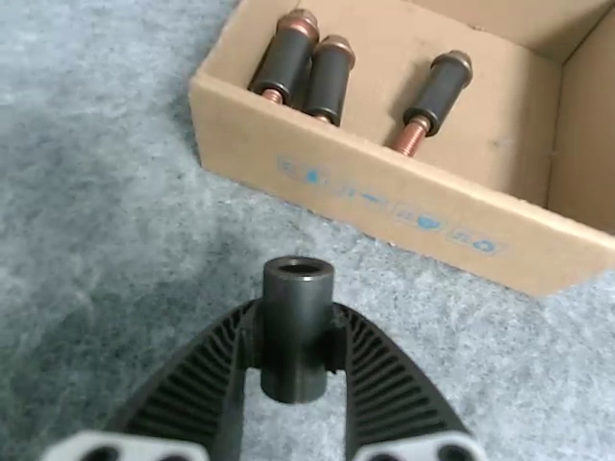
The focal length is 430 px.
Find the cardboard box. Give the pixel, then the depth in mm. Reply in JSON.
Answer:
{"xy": [384, 206], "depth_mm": 155}

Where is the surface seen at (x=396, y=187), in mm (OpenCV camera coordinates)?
(26, -14, 144)

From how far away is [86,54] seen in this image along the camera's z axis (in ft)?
0.634

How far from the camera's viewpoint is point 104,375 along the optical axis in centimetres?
14.2

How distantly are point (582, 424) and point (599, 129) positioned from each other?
0.118 meters

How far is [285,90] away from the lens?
186 mm

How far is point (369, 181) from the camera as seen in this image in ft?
0.480

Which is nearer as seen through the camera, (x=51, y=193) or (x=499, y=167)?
(x=51, y=193)

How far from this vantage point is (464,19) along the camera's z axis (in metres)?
0.240

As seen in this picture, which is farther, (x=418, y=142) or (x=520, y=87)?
(x=520, y=87)

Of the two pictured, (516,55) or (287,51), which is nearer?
(287,51)

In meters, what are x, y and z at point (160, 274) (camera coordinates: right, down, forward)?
(-0.058, 0.016, 0.158)

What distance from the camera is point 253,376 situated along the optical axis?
5.90 inches

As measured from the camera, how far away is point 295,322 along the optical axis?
11.2 cm

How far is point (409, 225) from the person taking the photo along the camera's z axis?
16.1 centimetres

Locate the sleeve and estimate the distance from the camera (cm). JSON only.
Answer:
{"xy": [299, 289], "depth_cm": 11.0}

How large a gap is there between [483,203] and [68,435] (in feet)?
0.484

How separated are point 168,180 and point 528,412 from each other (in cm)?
16.2

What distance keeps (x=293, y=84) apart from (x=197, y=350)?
129mm
